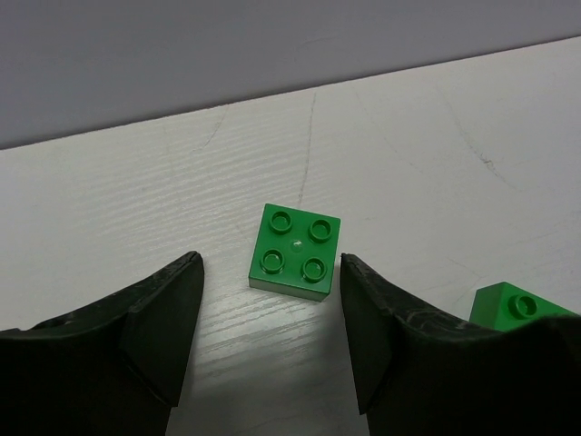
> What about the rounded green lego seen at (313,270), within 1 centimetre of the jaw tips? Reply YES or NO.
NO
